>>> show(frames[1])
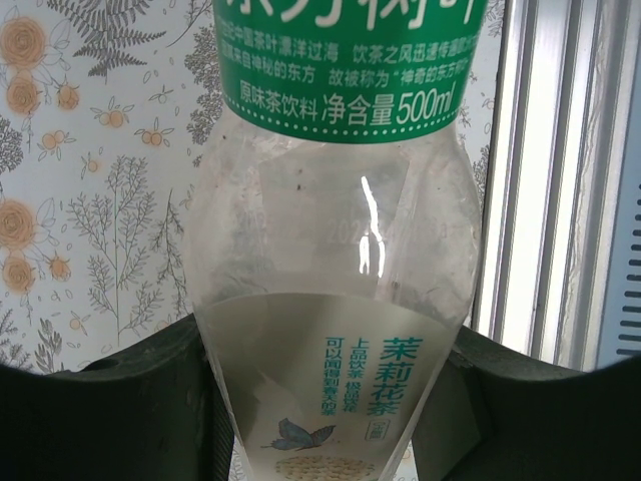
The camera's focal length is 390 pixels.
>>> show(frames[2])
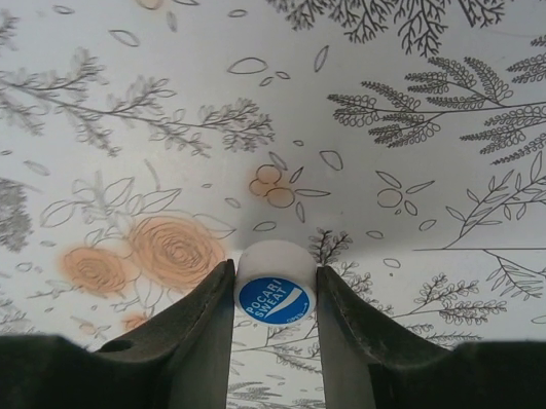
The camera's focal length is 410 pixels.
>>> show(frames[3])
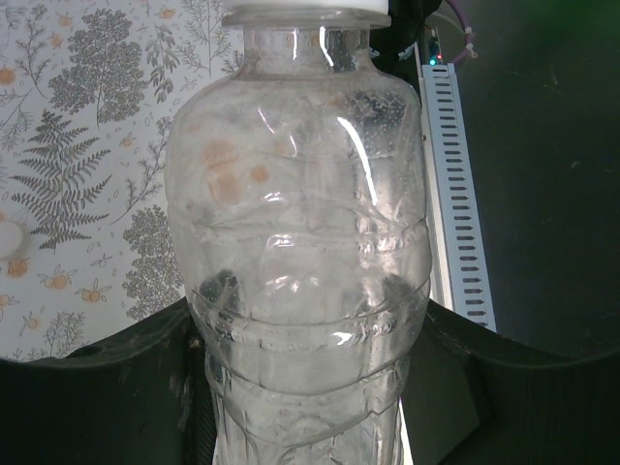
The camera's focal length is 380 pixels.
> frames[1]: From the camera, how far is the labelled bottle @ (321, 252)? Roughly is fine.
Close to 6 centimeters.
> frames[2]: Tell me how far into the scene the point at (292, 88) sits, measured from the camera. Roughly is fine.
The camera is 12 centimeters from the point at (292, 88).
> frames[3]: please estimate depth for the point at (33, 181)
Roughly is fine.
It's about 39 centimeters away.
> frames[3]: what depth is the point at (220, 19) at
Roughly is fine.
46 centimeters.
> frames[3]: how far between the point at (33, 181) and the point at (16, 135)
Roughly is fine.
roughly 6 centimeters
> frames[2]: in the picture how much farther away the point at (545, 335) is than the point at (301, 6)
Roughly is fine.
It's 6 centimeters farther away.
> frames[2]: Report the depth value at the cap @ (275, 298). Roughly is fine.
Looks like 14 centimeters.
